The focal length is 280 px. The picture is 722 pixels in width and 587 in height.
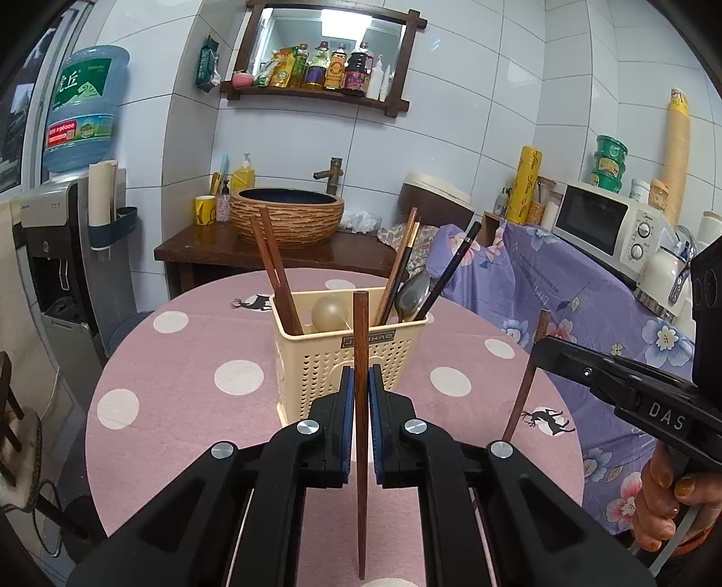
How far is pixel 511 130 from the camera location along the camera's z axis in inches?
40.01

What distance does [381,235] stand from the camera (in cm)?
106.0

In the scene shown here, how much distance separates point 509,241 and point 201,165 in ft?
4.230

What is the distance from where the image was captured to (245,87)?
748 mm

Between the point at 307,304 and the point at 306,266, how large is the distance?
1.637ft

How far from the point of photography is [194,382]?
314mm

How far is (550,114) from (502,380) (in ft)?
4.383

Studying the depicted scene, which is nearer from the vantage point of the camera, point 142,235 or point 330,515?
point 330,515

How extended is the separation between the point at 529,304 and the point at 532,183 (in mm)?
534

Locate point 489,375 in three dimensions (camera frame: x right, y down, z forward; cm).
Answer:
(22.6, 12.9, 44.2)

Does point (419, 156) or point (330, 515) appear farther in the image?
point (419, 156)

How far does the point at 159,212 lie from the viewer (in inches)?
26.07

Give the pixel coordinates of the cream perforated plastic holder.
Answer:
(350, 348)

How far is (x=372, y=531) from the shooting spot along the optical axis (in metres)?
0.200

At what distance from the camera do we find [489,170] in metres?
1.119

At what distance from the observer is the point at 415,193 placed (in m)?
0.953

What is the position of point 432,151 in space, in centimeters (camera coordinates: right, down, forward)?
(31.2, -66.5, 105.7)
